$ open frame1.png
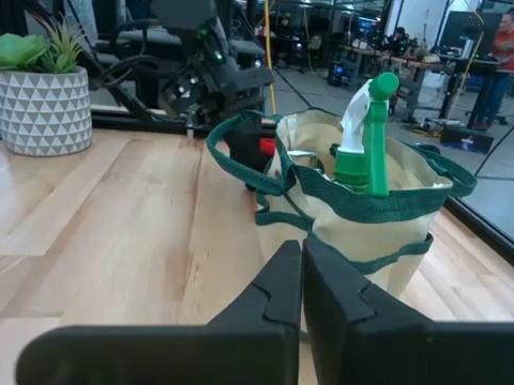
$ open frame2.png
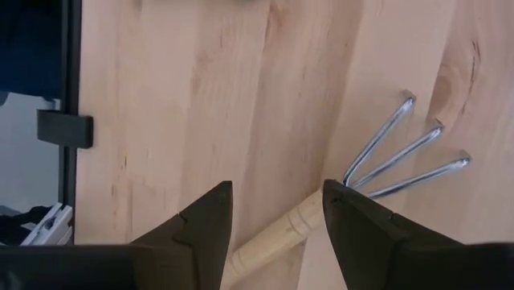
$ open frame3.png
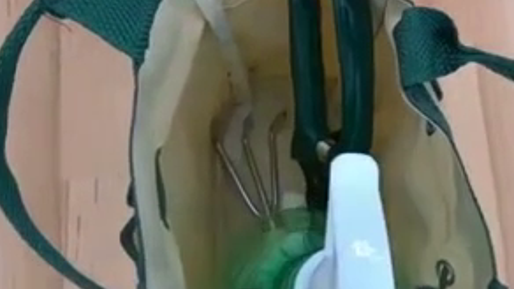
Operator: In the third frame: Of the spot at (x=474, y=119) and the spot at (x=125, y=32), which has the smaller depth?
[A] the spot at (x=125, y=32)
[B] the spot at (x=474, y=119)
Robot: [A] the spot at (x=125, y=32)
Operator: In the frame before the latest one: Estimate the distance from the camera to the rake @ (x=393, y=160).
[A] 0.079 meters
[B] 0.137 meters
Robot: [B] 0.137 meters
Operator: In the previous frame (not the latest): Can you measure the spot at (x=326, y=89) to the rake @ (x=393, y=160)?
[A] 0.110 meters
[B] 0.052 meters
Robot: [B] 0.052 meters
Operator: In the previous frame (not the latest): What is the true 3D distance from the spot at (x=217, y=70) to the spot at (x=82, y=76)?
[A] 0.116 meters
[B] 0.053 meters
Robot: [A] 0.116 meters
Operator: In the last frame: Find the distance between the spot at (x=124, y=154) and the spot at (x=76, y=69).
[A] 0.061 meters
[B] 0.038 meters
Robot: [A] 0.061 meters
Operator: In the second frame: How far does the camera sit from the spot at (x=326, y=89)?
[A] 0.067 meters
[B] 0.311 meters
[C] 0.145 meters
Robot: [C] 0.145 meters
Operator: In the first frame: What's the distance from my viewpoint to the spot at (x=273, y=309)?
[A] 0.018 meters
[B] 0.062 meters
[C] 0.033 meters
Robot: [B] 0.062 meters
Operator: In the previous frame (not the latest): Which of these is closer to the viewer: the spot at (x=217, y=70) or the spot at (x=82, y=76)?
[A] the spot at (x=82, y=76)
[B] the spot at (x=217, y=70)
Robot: [B] the spot at (x=217, y=70)
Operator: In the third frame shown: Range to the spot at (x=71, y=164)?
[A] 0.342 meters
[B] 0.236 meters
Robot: [A] 0.342 meters
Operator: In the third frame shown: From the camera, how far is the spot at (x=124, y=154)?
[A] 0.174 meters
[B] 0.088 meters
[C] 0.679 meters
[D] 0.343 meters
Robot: [D] 0.343 meters
